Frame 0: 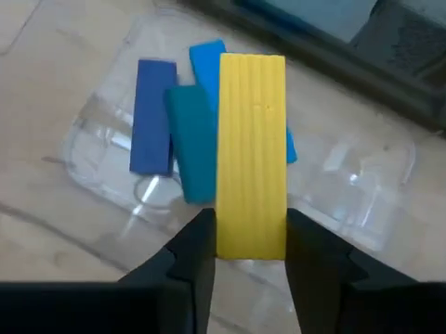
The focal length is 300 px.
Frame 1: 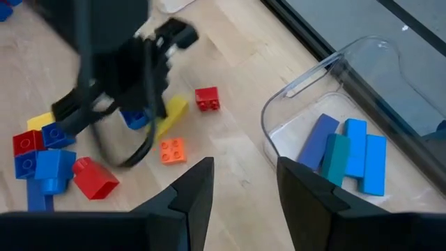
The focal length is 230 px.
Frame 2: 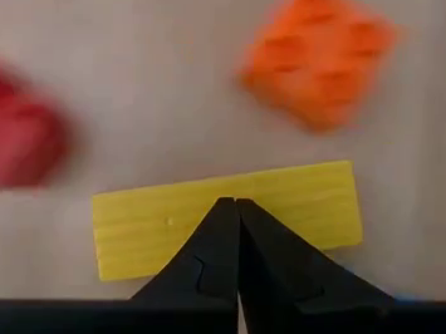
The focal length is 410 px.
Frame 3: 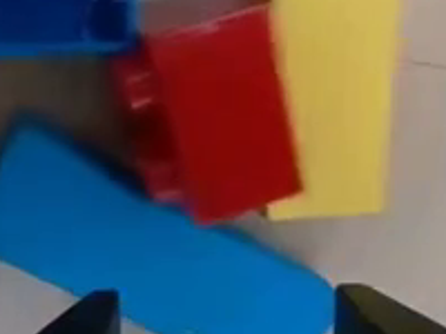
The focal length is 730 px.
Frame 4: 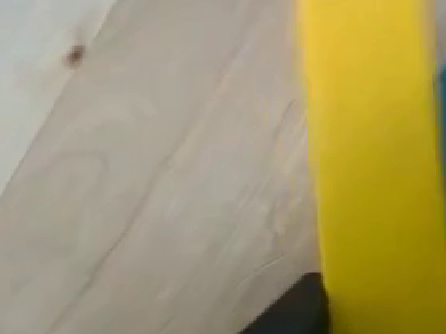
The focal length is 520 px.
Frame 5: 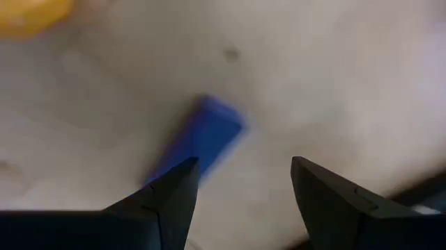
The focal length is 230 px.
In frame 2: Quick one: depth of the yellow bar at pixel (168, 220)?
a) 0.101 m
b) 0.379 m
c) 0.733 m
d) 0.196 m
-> a
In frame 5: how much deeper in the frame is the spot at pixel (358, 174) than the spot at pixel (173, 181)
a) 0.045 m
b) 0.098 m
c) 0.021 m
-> b
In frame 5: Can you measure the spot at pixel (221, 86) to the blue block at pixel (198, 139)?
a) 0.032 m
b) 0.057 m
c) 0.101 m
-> a
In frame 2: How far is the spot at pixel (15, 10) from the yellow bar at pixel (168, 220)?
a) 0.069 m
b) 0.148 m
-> a
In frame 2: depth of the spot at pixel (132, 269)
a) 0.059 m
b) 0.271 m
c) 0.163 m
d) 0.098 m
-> d
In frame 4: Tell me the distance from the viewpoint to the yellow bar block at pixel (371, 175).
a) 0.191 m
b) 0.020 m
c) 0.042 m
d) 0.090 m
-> d
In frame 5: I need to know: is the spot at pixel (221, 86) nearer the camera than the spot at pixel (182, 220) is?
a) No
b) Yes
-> a
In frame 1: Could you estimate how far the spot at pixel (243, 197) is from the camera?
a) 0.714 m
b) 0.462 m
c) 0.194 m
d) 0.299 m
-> d
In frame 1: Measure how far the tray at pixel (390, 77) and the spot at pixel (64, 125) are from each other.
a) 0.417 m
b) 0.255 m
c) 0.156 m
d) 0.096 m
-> a
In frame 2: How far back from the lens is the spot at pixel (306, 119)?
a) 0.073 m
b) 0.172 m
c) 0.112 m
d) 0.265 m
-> c
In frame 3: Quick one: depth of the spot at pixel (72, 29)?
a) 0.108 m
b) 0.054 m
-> a
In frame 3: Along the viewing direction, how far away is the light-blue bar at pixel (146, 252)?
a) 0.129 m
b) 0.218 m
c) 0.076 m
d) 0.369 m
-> a
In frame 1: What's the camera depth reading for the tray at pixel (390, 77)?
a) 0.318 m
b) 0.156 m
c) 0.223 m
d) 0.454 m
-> a
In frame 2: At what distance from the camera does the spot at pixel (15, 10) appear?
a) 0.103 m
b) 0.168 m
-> a
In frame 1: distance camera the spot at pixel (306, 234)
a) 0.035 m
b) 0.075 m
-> b
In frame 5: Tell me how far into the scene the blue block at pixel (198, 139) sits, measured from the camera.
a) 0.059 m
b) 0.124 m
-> b
